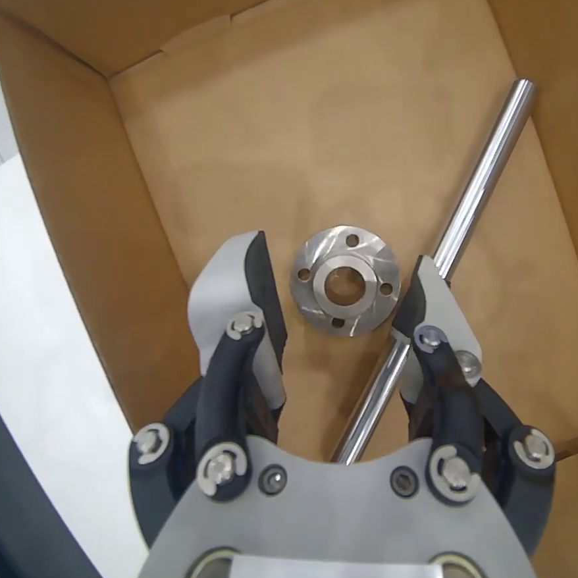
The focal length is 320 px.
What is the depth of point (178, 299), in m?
0.169
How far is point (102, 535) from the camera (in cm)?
21.3
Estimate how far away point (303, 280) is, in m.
0.161
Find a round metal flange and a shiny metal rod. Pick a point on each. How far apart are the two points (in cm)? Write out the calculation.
Round metal flange: pixel (353, 256), depth: about 15.5 cm
Shiny metal rod: pixel (511, 121), depth: about 15.0 cm
Gap in the image plane: about 10.1 cm
Depth gap = 15.5 - 15.0 = 0.5 cm
Total distance = sqrt(gap in the image plane^2 + depth gap^2) = sqrt(10.1^2 + 0.5^2) = 10.1 cm
